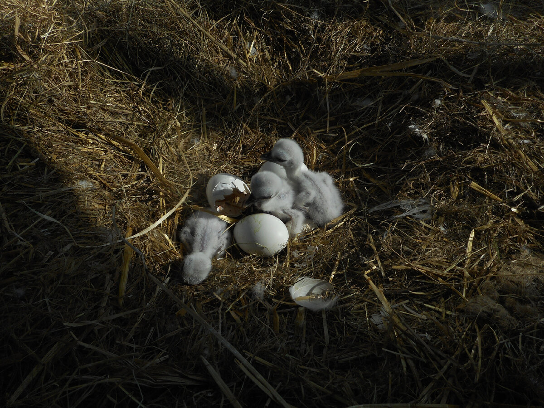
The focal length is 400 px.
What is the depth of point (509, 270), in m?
0.457
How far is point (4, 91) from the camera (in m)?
0.515
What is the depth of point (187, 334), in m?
0.434
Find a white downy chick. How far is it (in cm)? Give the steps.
Pixel: (307, 183)
Endpoints: (275, 142), (334, 217)
Apparent size = √((334 - 275)² + (217 - 142)²) = 95 px
Real size ≈ 12.8 cm
Distance = focal length × real size / apparent size = 400 × 12.8 / 95 = 53.9 cm
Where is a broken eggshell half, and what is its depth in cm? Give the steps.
Pixel: (313, 293)
Endpoints: (289, 288), (337, 299)
Apparent size = √((337 - 289)² + (299 - 288)²) = 49 px
Real size ≈ 5.9 cm
Distance = focal length × real size / apparent size = 400 × 5.9 / 49 = 48.2 cm
